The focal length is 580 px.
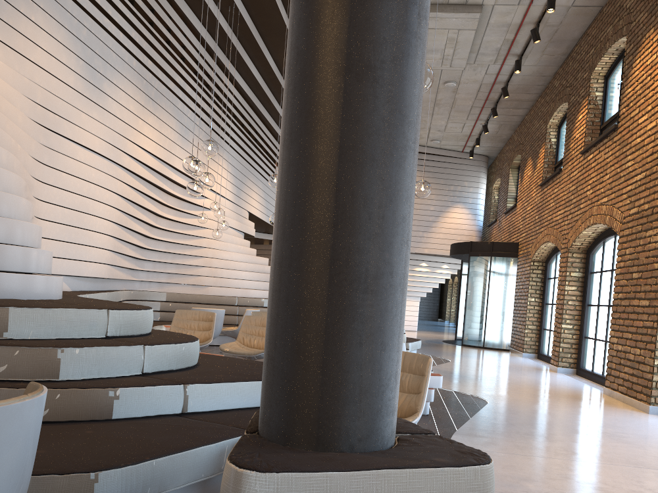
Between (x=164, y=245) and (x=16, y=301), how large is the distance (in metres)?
6.88

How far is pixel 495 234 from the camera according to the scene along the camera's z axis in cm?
1866

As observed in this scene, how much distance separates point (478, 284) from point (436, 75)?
17.4ft

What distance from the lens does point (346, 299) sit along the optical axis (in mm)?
1401

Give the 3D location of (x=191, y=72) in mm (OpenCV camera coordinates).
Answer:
(-2237, -2813, 9791)

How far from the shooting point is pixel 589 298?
1021 centimetres

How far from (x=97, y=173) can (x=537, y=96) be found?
11.0 m

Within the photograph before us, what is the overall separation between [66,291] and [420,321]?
26682 millimetres

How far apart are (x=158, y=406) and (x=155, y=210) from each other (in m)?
6.56

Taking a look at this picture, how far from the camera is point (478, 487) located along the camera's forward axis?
1347mm

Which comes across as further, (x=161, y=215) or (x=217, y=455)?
(x=161, y=215)

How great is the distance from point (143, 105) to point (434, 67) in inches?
270

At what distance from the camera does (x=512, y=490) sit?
11.0 ft

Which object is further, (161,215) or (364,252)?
(161,215)

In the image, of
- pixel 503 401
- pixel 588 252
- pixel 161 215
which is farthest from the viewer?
pixel 588 252

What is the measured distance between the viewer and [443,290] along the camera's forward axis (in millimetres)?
36938

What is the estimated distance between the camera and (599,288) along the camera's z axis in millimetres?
9719

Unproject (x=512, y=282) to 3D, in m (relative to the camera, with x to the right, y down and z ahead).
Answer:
(4.67, 0.92, 14.78)

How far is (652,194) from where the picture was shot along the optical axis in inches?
287

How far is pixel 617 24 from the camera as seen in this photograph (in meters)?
9.25

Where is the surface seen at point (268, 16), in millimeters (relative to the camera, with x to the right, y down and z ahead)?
(-1048, -3917, 10435)

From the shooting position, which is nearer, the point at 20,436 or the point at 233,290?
the point at 20,436

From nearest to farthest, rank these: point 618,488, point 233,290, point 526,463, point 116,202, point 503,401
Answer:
point 618,488 → point 526,463 → point 503,401 → point 116,202 → point 233,290
